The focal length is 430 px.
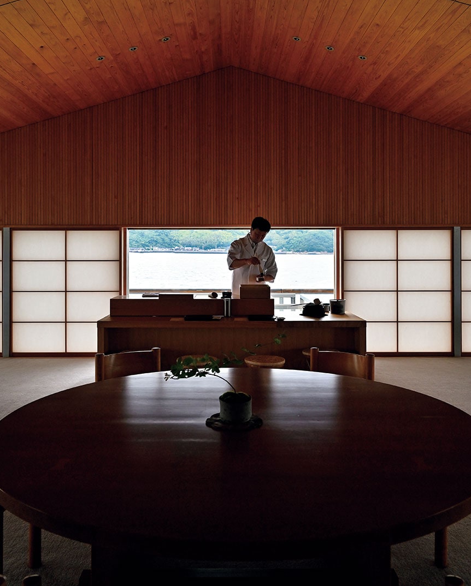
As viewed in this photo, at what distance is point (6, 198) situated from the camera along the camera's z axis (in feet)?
18.3

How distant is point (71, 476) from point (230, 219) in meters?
4.82

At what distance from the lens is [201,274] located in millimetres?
10108

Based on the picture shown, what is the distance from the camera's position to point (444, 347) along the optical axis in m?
5.83

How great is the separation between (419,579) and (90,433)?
1.36 meters

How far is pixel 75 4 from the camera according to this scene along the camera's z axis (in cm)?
361

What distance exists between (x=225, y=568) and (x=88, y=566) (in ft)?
2.91

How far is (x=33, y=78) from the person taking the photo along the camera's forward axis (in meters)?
4.53

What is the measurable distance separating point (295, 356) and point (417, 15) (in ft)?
10.4

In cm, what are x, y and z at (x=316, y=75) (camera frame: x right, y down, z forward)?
(100, -271, 527)

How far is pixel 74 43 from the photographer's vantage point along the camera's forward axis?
13.6 feet

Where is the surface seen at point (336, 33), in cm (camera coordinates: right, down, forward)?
(102, -264, 430)

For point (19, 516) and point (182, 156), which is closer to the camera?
point (19, 516)

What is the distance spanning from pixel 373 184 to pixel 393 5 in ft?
7.61

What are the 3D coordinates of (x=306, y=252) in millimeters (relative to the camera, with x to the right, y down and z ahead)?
(1735, -979, 10354)

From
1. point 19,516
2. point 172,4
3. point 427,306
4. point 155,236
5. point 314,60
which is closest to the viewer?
point 19,516

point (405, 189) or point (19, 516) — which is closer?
point (19, 516)

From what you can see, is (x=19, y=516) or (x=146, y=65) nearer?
(x=19, y=516)

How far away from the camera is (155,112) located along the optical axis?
18.4ft

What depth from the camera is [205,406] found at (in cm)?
152

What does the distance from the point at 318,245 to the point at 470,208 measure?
4.93m

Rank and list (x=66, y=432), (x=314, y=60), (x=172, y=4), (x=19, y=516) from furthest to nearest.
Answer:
(x=314, y=60) > (x=172, y=4) > (x=66, y=432) > (x=19, y=516)

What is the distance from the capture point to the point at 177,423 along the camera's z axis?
135 centimetres
